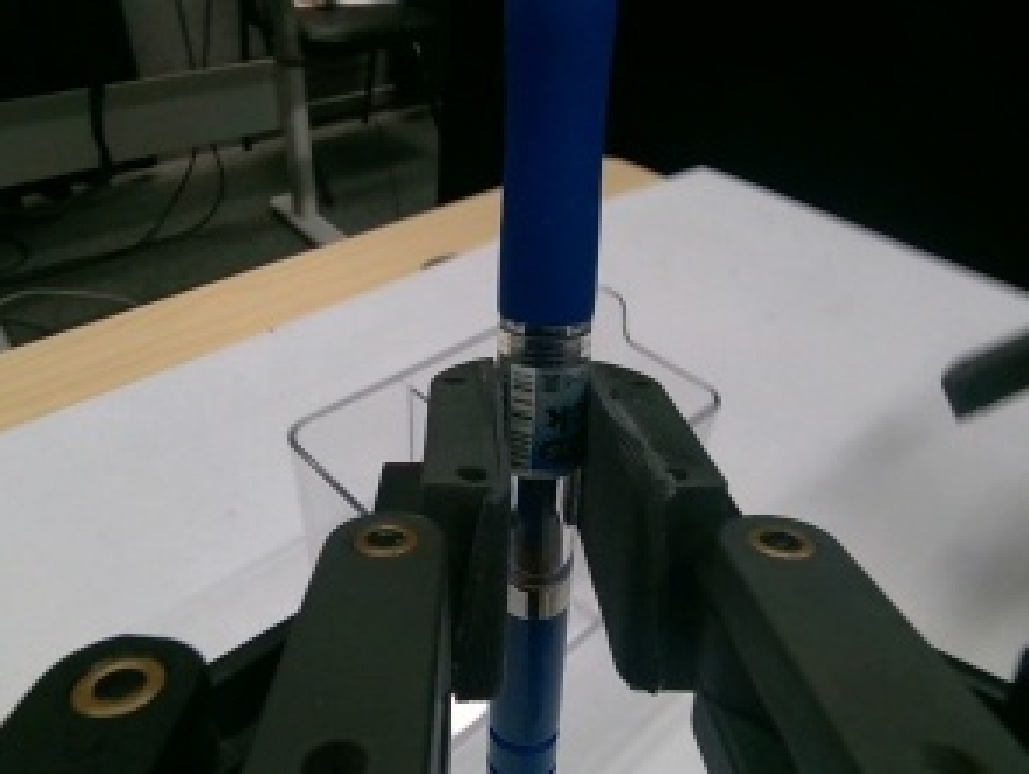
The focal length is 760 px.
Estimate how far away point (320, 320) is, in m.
0.426
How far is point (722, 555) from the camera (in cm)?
7.1
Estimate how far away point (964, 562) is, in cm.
31.5
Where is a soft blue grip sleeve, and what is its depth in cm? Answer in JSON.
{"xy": [551, 288], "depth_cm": 8.9}
